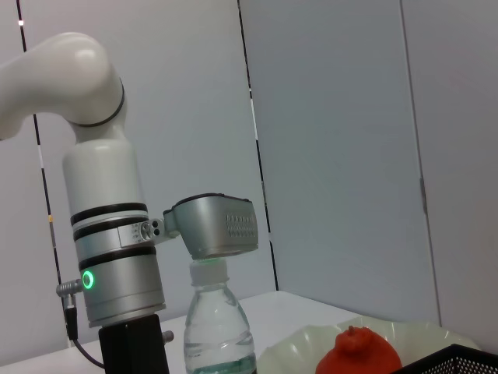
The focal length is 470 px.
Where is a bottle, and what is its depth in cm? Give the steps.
Location: (219, 343)
Opposite edges: (187, 316), (246, 316)
Apparent size = 246 − 187 = 59 px
Physical size ≈ 5.1 cm
Distance = focal length × physical size / apparent size = 470 × 5.1 / 59 = 40.6 cm
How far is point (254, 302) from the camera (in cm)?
91.3
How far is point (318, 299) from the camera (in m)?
0.866
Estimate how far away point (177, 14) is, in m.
0.916
